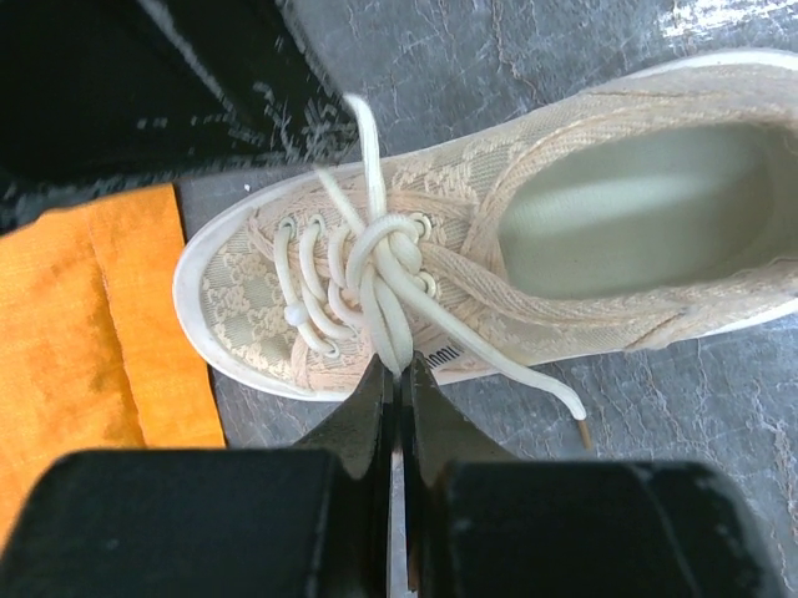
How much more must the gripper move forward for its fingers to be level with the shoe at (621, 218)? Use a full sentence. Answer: Along where the gripper points, the separation between its tips and the shoe at (621, 218) is 0.018 meters.
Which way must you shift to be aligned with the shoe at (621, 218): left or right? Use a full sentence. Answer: With the gripper as reference, the shoe at (621, 218) sits to the right.
